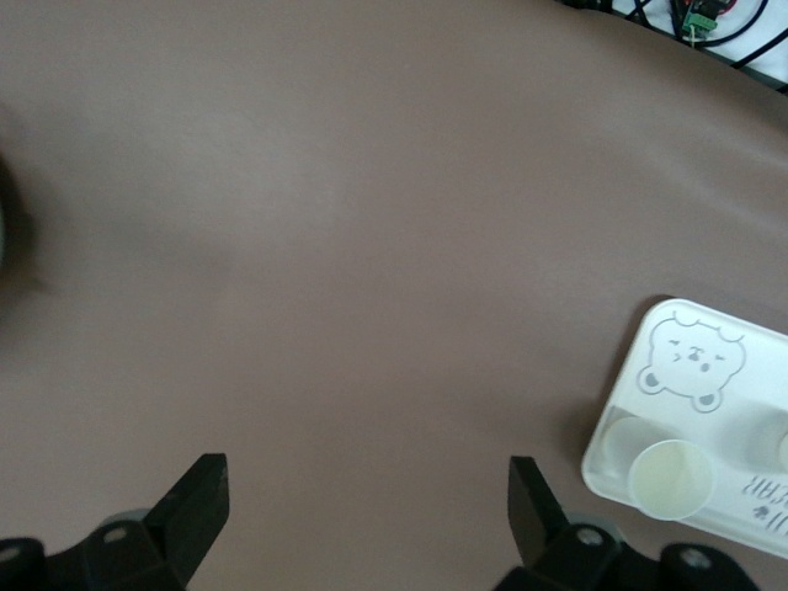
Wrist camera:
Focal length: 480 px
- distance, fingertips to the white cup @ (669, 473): 0.39 metres
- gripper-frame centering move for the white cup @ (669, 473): right 0.26 metres, down 0.12 metres
